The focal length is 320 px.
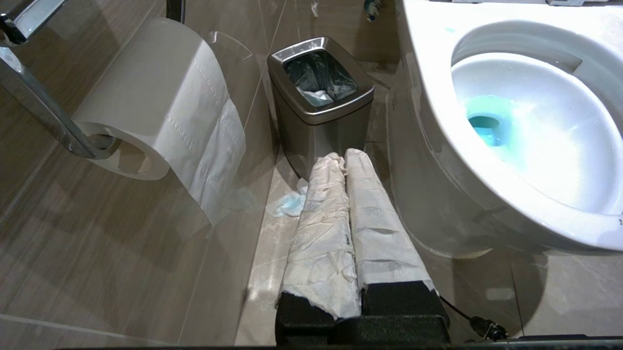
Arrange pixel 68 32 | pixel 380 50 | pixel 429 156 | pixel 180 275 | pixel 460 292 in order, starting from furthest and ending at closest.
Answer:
pixel 380 50 → pixel 460 292 → pixel 429 156 → pixel 180 275 → pixel 68 32

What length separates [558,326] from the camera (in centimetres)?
67.1

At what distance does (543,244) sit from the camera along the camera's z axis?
14.82 inches

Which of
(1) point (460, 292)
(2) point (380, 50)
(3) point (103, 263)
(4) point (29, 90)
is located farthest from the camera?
(2) point (380, 50)

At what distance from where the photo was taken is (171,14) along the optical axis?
0.236 m

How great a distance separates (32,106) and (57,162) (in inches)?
4.27

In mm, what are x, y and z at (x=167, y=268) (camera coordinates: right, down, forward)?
(-182, 114, 396)

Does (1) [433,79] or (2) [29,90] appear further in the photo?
(1) [433,79]

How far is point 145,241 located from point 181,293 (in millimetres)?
130

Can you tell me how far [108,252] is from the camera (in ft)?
0.956

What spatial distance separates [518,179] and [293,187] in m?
0.590

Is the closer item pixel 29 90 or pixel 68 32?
pixel 29 90

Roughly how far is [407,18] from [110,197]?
540mm

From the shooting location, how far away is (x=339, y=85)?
765 mm

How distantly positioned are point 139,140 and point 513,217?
1.287 ft

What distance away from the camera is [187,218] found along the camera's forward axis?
1.439ft

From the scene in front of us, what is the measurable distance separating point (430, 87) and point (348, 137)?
25.8 centimetres

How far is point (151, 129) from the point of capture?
197 millimetres

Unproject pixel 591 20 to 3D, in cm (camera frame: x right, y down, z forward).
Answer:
(48.2, -27.2, 54.7)

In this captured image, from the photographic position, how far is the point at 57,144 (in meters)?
0.229

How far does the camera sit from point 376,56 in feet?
3.694

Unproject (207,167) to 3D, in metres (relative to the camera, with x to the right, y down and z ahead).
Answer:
(-0.087, -0.008, 0.263)
